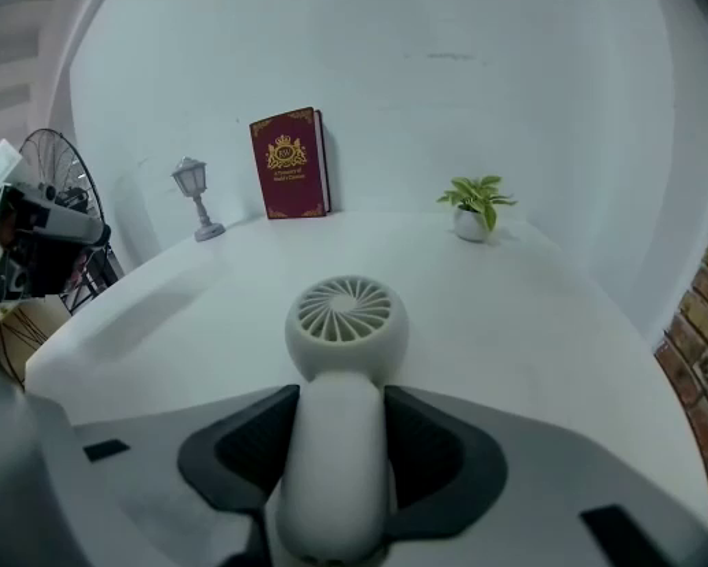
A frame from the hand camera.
**Question:** Which is the more faraway one, the spot at pixel (399, 351) or the spot at pixel (496, 267)?
**Answer:** the spot at pixel (496, 267)

**Question:** Now determine: the spot at pixel (388, 91) or the spot at pixel (325, 151), which is farther from the camera?
**Answer:** the spot at pixel (325, 151)

**Question:** Work out how far the spot at pixel (532, 223) is from the camera's viewpoint. Use cm.
**Answer:** about 34.0 centimetres

